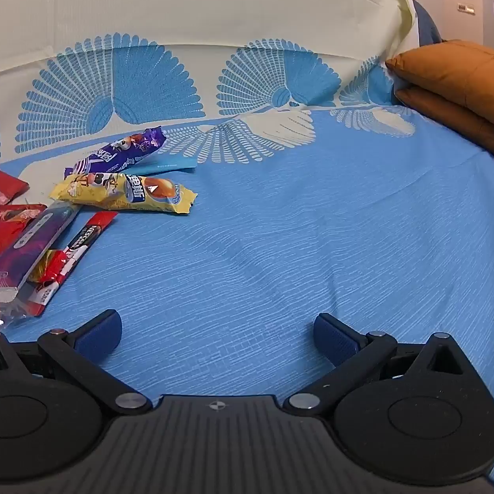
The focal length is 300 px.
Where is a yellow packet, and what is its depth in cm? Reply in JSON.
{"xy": [104, 190], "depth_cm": 21.9}
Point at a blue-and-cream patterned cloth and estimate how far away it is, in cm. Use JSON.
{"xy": [336, 201], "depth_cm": 25.5}
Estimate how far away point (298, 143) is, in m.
0.35
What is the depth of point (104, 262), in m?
0.19
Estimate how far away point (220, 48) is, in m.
0.39
